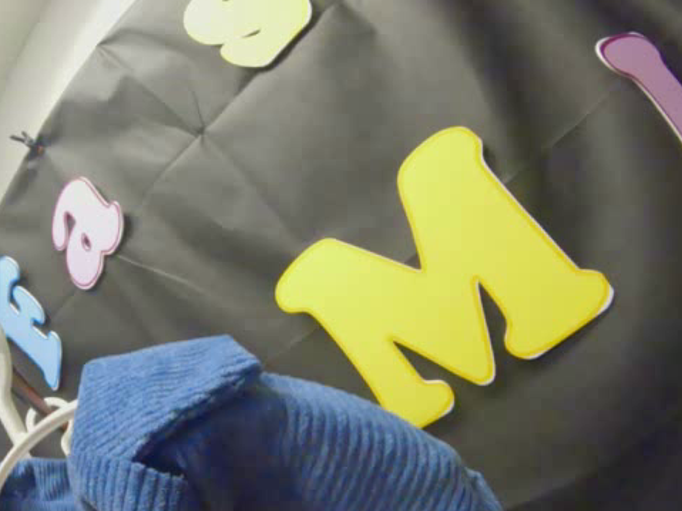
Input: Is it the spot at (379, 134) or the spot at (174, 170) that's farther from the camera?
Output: the spot at (174, 170)
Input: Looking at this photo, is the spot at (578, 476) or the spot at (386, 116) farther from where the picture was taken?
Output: the spot at (386, 116)
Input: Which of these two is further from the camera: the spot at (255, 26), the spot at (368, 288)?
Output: the spot at (255, 26)
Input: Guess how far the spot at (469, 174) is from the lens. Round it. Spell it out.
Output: fifty-three centimetres
